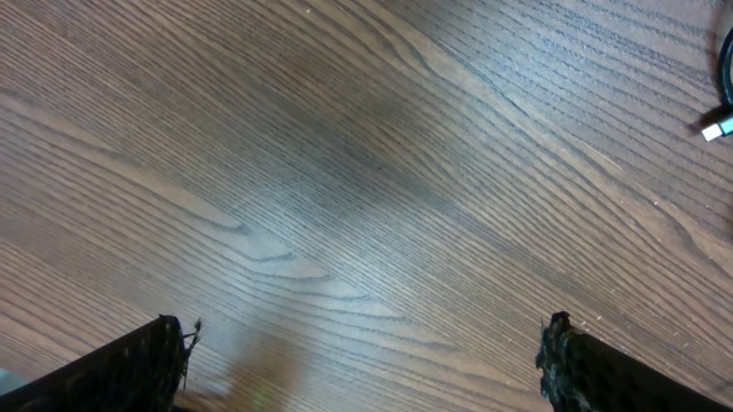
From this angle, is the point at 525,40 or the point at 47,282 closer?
the point at 525,40

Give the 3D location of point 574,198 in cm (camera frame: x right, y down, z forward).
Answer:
(12.7, -0.5, 22.7)

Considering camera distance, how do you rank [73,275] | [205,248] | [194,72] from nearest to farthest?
[194,72]
[205,248]
[73,275]

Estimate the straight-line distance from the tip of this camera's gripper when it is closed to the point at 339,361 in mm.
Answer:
221

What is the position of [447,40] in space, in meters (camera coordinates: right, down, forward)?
(0.043, -0.090, 0.201)

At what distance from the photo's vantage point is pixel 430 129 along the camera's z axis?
0.22 m

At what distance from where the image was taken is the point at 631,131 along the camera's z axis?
20.9 centimetres

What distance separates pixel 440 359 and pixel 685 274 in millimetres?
174

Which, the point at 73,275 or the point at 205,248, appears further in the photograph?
the point at 73,275

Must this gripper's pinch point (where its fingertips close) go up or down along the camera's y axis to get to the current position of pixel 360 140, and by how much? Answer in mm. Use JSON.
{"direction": "up", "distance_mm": 74}

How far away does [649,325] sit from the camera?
10.09 inches

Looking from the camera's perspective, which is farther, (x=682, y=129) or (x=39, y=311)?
(x=39, y=311)

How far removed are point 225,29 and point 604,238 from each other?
0.26 metres

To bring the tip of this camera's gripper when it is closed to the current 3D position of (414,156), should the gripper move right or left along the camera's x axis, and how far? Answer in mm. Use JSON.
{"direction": "right", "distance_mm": 29}

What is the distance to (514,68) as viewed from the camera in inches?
7.98

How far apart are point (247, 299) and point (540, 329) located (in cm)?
21.6

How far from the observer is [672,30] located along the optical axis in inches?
7.44

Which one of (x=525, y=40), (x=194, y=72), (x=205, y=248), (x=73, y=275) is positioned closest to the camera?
(x=525, y=40)

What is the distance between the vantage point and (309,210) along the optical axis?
0.25 m

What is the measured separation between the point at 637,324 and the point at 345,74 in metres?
0.26

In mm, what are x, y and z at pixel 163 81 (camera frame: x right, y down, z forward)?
(-125, -76, 225)

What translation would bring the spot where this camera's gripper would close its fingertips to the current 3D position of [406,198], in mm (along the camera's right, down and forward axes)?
(25, -39, 143)

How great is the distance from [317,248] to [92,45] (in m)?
0.18

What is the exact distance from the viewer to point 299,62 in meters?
0.21

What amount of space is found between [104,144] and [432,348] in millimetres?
271

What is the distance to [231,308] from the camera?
28.6 centimetres

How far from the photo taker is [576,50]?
7.75 inches
